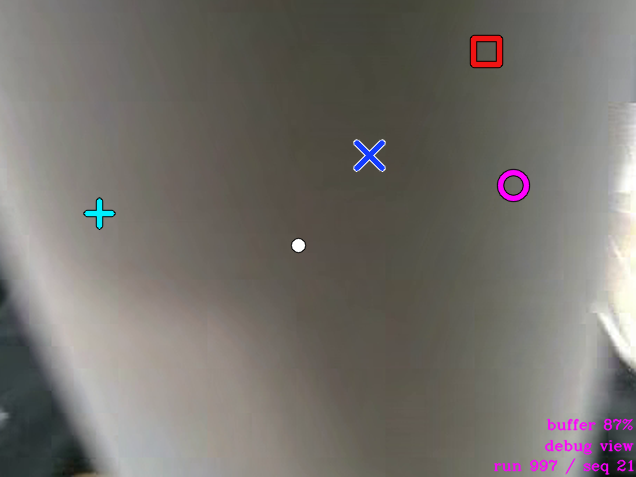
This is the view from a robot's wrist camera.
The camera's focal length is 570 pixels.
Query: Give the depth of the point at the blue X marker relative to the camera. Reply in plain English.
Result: 4.2 centimetres, roughly.
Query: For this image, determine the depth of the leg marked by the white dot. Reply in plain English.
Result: 4.5 centimetres from the camera.
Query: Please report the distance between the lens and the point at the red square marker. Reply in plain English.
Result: The depth is 4.0 centimetres.
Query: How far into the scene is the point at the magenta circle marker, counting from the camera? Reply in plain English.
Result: Depth: 4.3 centimetres.
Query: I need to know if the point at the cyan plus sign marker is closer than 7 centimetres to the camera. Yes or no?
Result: Yes
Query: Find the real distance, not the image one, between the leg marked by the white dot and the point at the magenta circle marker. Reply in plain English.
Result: My estimate is 1.7 centimetres.
